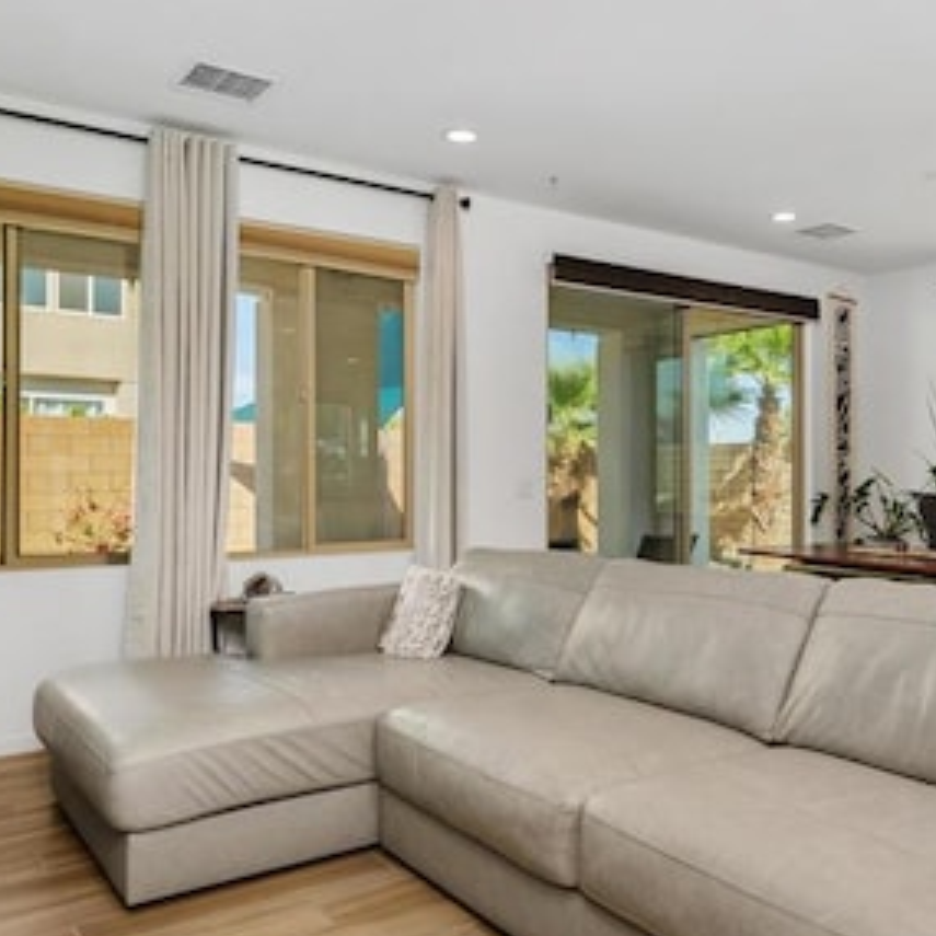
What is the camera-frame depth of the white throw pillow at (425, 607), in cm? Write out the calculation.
Edge pixels: (437, 567), (409, 659)
Actual span across the line of sight ≈ 35.5 cm
Span in pixels = sqrt((437 - 409)^2 + (659 - 567)^2) = 96 px
Focal length ≈ 990 px
Distance = focal length * actual span / span in pixels = 990 * 35.5 / 96 = 366.1 cm
